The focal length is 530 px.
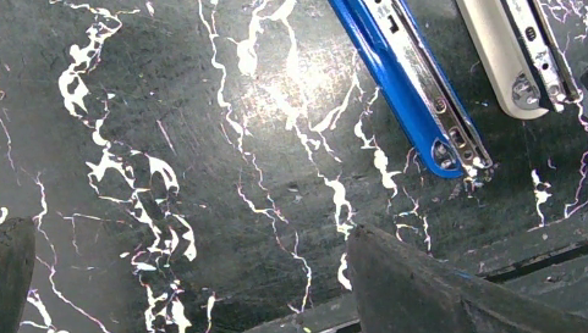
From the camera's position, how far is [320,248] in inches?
14.63

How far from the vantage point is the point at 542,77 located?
1.092ft

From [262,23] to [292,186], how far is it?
10.6cm

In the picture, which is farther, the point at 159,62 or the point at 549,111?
the point at 549,111

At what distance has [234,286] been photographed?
1.207ft

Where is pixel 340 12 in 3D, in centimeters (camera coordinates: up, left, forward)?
(8.9, -2.5, 31.6)

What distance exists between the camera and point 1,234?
0.12m

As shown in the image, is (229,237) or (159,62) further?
(229,237)

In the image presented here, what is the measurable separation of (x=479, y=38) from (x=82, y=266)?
0.29m

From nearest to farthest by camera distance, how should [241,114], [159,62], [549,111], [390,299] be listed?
[390,299] < [159,62] < [241,114] < [549,111]

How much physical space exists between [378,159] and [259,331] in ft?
0.49

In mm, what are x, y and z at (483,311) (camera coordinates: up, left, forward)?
(-23, -29, 90)

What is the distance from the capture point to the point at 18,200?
315 mm

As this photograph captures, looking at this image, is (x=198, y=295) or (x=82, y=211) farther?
(x=198, y=295)

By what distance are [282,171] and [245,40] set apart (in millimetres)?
87

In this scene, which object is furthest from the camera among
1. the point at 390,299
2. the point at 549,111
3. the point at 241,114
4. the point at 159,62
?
the point at 549,111

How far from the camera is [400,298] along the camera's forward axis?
0.12 metres

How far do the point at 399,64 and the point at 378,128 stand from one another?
0.174ft

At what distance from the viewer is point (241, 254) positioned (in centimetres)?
36.1

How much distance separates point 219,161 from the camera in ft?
1.10

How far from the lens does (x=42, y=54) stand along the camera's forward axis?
0.29 m

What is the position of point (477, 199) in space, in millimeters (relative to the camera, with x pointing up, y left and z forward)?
(-22, -121, 384)

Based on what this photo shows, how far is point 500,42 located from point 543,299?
0.668 ft
